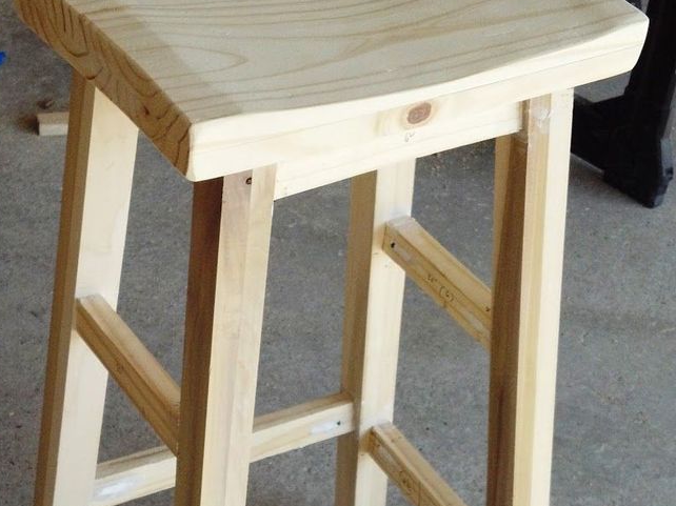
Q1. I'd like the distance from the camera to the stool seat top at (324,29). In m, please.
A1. Approx. 1.733 metres.

